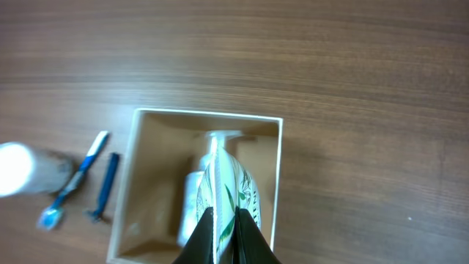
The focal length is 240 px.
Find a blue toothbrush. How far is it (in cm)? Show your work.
Location: (53, 213)
Endpoints: (41, 229), (109, 134)
Span in pixels = sqrt((109 - 41)^2 + (229 - 134)^2) = 117 px
Real span ≈ 19.5 cm
Distance = focal length * real span / span in pixels = 240 * 19.5 / 117 = 40.0 cm
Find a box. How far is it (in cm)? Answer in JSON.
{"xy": [166, 149], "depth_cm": 36.5}
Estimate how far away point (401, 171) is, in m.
0.332
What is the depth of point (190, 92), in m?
0.411
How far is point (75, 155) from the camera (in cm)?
42.2
